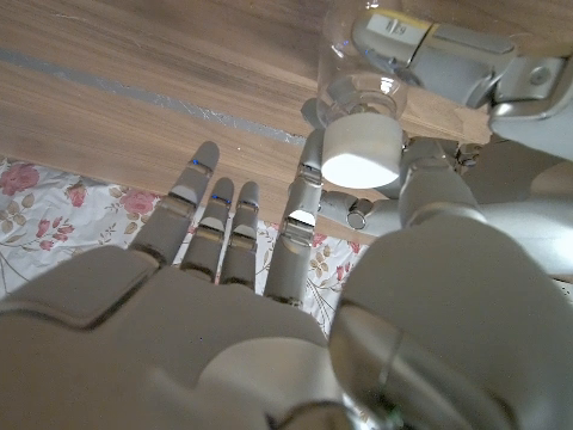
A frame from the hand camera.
A string stretched from point (x=22, y=189) to point (x=90, y=191) would measure 4.0 inches.
Depth comparison of point (x=137, y=100) and point (x=168, y=169): the farther is point (x=168, y=169).
The photo places point (x=22, y=189) at a depth of 16.9 inches.
From the lens, point (x=90, y=191) is about 18.6 inches away.
